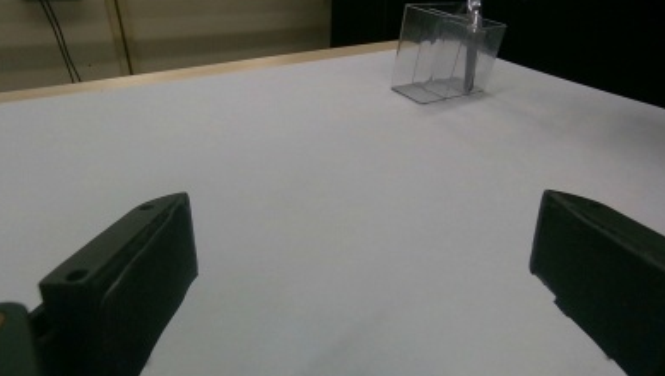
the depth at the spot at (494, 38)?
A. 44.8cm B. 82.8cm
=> A. 44.8cm
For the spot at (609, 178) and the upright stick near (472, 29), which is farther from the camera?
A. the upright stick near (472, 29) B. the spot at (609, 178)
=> A. the upright stick near (472, 29)
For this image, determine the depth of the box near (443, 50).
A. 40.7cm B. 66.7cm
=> A. 40.7cm
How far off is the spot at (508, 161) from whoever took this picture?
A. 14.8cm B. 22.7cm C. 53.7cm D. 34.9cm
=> D. 34.9cm
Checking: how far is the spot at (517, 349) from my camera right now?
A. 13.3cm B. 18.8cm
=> B. 18.8cm
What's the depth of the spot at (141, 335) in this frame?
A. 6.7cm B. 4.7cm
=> A. 6.7cm
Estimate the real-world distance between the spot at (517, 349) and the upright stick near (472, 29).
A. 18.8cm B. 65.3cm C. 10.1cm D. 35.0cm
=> D. 35.0cm
